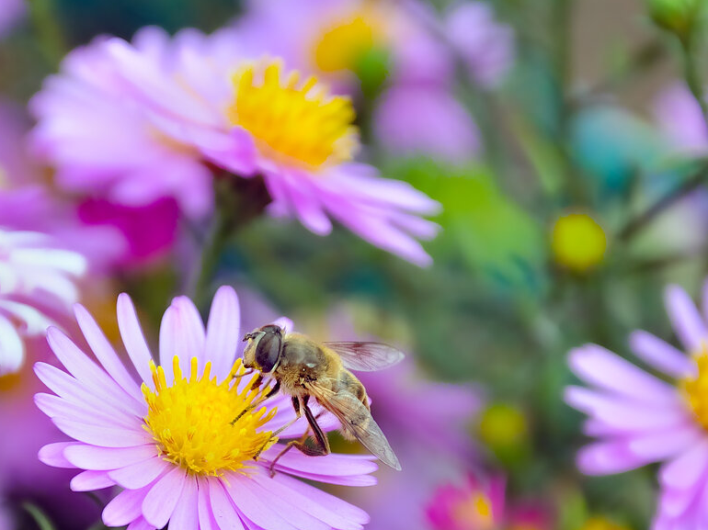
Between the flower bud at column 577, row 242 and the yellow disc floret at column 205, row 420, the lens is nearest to the yellow disc floret.
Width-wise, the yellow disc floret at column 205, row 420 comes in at 11 mm.
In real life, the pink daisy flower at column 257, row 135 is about 38 mm long.
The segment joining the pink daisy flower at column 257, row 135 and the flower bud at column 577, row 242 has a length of 37 mm.
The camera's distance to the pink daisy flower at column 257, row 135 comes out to 152 mm.
